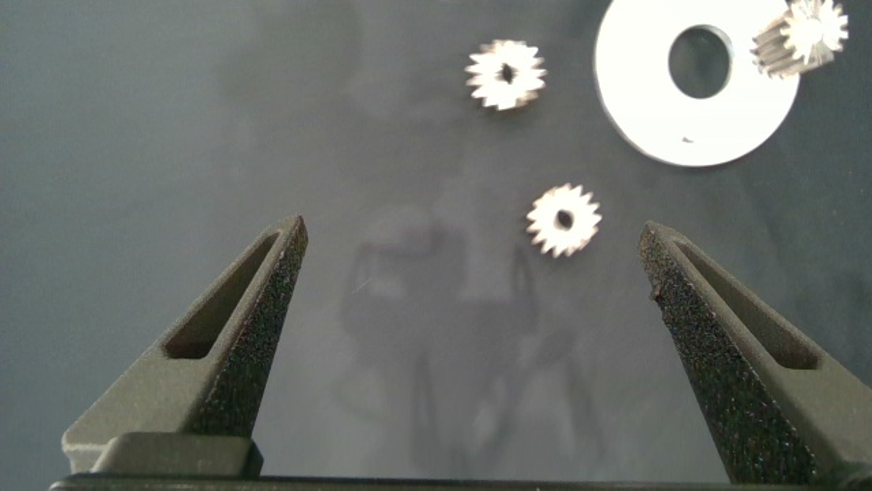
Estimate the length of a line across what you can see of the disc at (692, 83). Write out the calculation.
Physical size ≈ 13.6 cm
Edges: (597, 83), (799, 83)
Apparent size = 799 − 597 = 202 px
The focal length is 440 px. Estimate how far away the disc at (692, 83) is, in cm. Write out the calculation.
Distance = focal length × physical size / apparent size = 440 × 13.6 / 202 = 29.6 cm
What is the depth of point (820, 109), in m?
0.301
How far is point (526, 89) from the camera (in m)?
0.277
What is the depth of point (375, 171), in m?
0.288
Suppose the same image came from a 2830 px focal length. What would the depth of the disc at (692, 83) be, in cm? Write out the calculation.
Distance = focal length × physical size / apparent size = 2830 × 13.6 / 202 = 190.5 cm
